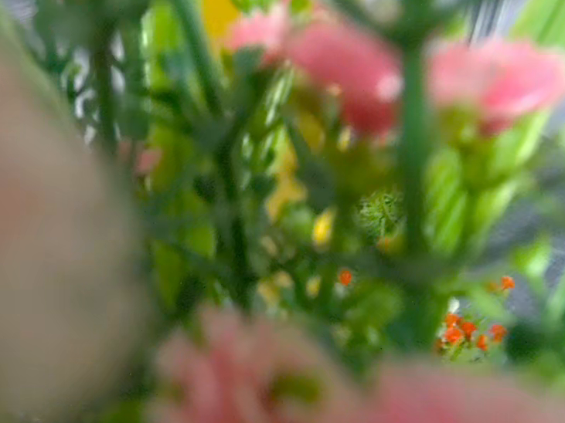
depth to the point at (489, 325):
7.5 cm
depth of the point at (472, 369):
6.1 cm
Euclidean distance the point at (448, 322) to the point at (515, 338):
1.1 cm
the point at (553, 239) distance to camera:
8.3 cm
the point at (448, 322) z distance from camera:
8.0 cm
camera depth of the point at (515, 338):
7.0 cm
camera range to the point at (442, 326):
8.0 cm
